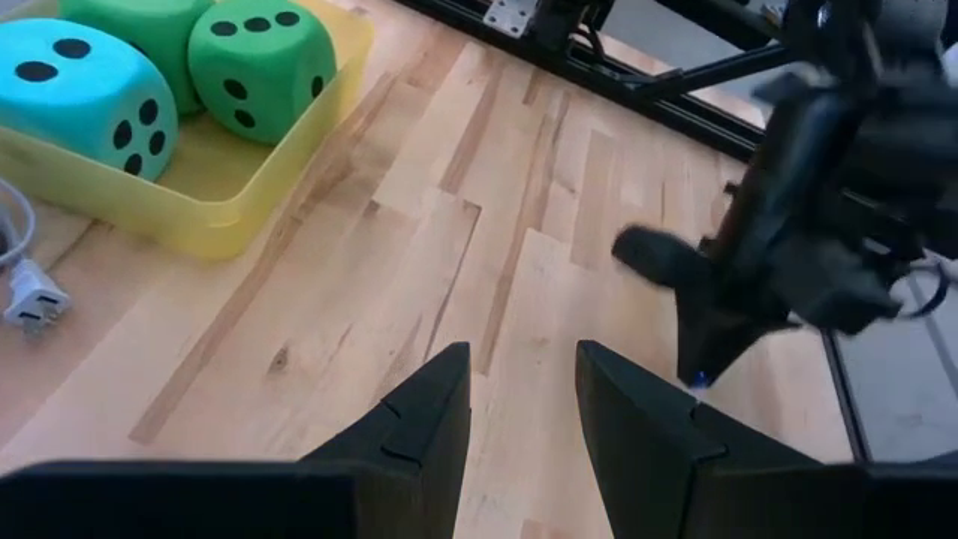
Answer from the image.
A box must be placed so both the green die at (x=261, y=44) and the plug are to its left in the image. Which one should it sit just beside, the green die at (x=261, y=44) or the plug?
The green die

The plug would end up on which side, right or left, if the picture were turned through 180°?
Right

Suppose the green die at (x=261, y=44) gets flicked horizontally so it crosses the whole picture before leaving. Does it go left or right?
Right

